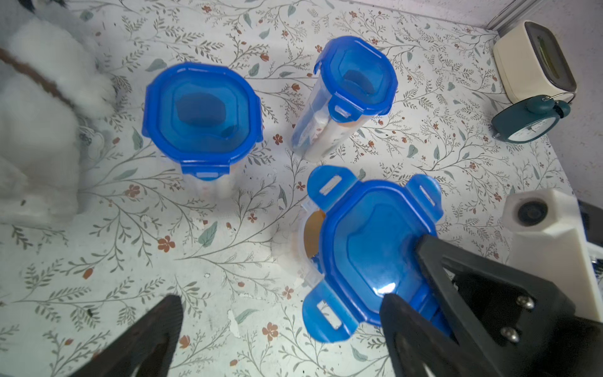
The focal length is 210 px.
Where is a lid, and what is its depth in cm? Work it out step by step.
Position in the image: (202, 122)
Endpoints: (160, 74), (244, 155)
Span in pixels = sqrt((244 - 160)^2 + (155 - 74)^2) = 117 px
Actual span ≈ 8.7 cm
Depth = focal length * actual span / span in pixels = 210 * 8.7 / 117 = 15.6 cm
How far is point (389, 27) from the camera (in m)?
0.478
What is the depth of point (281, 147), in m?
0.329
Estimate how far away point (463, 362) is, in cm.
5.7
